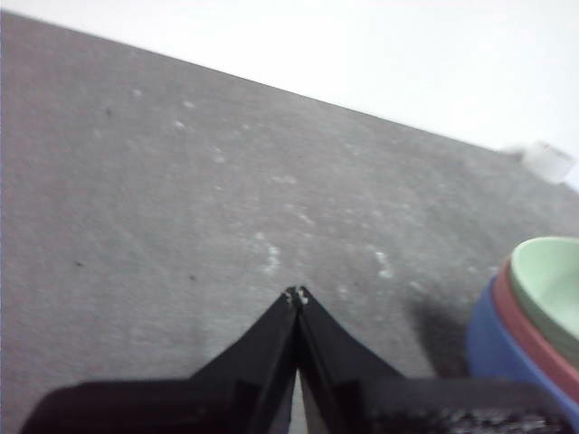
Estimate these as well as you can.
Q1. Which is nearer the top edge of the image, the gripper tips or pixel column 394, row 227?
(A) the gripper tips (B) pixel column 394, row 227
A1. (B) pixel column 394, row 227

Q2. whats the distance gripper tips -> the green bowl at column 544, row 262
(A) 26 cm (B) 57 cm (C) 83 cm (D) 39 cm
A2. (A) 26 cm

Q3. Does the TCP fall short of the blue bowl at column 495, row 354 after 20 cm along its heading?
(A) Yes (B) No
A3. (B) No

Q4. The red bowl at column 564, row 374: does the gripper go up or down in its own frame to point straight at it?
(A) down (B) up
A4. (A) down

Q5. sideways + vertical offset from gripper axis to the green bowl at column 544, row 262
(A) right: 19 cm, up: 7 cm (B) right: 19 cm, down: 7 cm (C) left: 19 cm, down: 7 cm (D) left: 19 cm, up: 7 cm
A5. (B) right: 19 cm, down: 7 cm

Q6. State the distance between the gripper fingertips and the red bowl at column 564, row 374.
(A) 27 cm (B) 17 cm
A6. (B) 17 cm

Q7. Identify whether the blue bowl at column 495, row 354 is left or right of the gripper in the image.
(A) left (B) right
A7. (B) right

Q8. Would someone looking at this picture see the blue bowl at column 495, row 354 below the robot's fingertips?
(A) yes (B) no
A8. (A) yes

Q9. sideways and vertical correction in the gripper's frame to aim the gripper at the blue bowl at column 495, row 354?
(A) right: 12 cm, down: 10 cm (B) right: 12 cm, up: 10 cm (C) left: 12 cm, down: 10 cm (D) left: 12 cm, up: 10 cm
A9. (A) right: 12 cm, down: 10 cm

